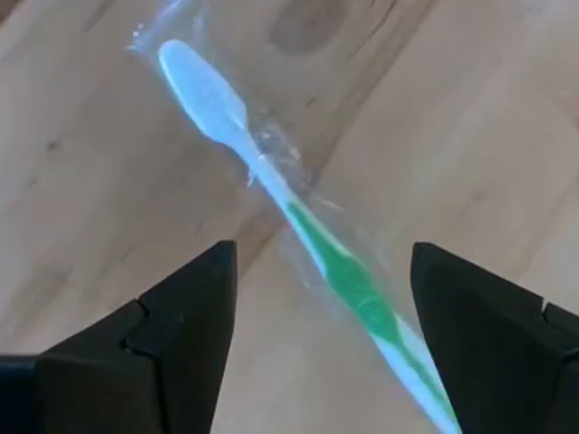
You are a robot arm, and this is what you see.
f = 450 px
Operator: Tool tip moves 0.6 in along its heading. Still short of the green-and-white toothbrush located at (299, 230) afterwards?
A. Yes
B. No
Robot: A. Yes
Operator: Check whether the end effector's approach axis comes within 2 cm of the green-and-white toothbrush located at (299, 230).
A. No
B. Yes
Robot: B. Yes
